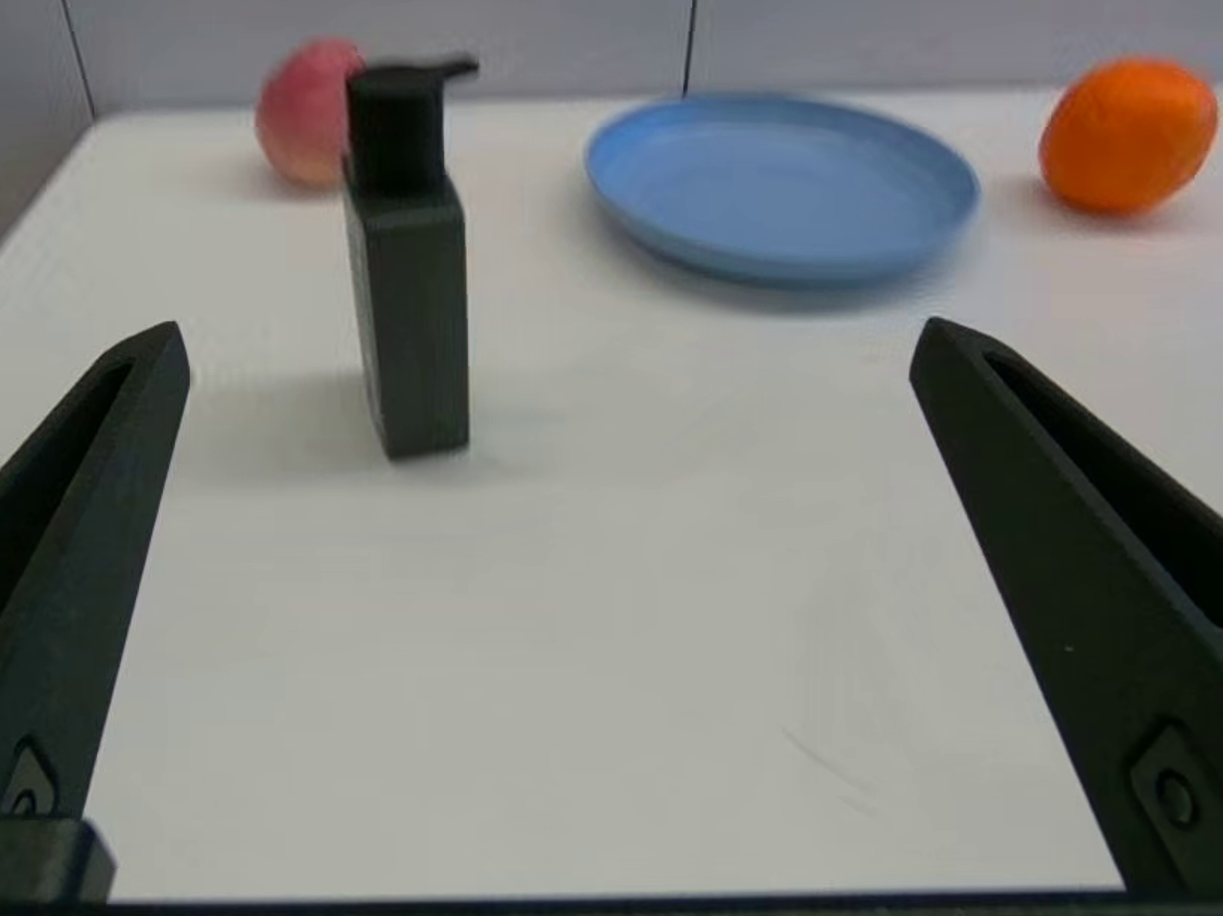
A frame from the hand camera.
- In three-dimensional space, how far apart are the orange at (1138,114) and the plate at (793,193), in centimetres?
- I'd say 16.5 cm.
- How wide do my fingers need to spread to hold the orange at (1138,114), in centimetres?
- 7.4 cm wide.
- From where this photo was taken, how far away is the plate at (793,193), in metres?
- I'd say 0.525 m.
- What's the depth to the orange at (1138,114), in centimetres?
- Roughly 46.8 cm from the viewpoint.
